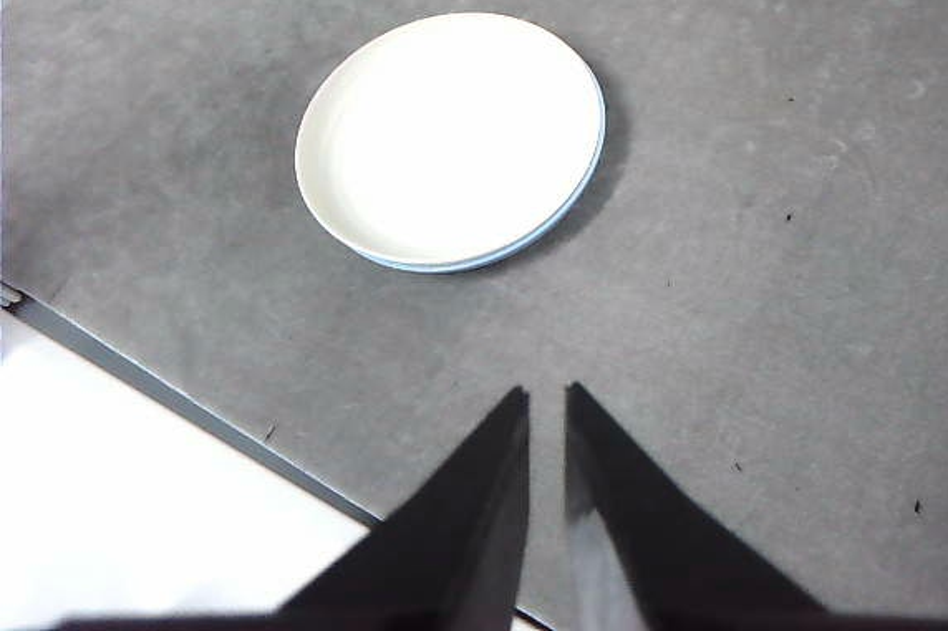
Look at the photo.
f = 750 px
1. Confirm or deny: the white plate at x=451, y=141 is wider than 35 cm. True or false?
false
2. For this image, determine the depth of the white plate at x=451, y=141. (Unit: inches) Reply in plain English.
The white plate at x=451, y=141 appears at a camera distance of 20.0 in.
